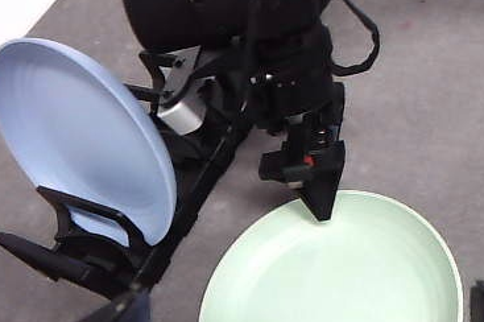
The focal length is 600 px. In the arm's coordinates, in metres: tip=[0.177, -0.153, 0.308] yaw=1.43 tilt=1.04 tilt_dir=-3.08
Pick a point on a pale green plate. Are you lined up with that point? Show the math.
Pale green plate: pixel (331, 320)
Spot straight below the gripper: below the image
Offset right in the image ≈ -0.084 m
Offset up in the image ≈ 0.136 m
Image right, in the arm's axes = (cos(yaw), sin(yaw)) = (cos(1.43), sin(1.43)) = (0.140, 0.990)
Image up, in the arm's axes = (-sin(yaw), cos(yaw)) = (-0.990, 0.140)
Move = offset right × image right + offset up × image up = -0.084 × (0.140, 0.990) + 0.136 × (-0.990, 0.140) = (-0.146, -0.064) m
Target = tip + move = (0.177, -0.153) + (-0.146, -0.064) = (0.031, -0.217) m
Distance to move = √((-0.146)² + (-0.064)²) = 0.159 m
Lined up (within 0.02 m)? 0.159 ≥ 0.02, so no
